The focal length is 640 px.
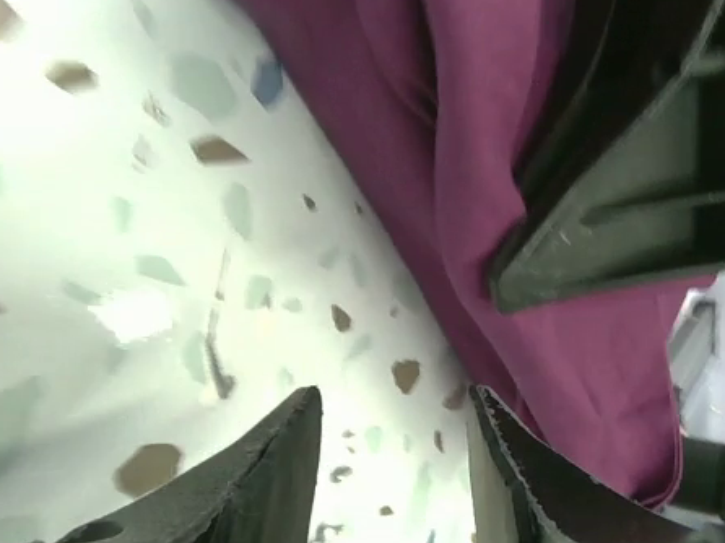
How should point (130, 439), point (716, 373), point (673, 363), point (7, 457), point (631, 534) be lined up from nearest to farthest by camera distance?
point (631, 534)
point (7, 457)
point (130, 439)
point (673, 363)
point (716, 373)

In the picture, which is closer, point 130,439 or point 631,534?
point 631,534

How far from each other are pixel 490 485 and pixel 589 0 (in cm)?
15.7

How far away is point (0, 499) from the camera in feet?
0.490

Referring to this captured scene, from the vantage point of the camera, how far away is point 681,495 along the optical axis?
0.498 m

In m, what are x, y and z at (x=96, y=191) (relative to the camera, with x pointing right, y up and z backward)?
(-0.064, 0.020, -0.163)

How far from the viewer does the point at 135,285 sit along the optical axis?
0.171 metres

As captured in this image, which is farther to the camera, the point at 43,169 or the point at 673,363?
the point at 673,363

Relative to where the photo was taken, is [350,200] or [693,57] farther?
[350,200]

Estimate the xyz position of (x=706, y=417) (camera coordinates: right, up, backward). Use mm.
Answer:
(433, -183, -749)

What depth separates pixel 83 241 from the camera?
6.33 inches

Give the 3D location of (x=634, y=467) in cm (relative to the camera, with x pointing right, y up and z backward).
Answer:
(11.5, -8.3, -25.5)

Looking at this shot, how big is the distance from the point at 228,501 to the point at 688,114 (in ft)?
0.518

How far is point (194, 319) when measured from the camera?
0.185 meters

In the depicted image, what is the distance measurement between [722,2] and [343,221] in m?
0.134

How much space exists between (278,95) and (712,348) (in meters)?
0.732

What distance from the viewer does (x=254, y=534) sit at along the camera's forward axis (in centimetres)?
8.7

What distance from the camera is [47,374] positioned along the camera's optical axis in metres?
0.156

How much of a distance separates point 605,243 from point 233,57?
0.120 metres

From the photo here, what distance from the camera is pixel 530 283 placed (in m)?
0.173

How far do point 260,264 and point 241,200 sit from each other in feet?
0.068

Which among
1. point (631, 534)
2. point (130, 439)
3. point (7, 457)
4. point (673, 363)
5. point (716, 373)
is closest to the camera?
point (631, 534)

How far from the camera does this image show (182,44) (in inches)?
7.02
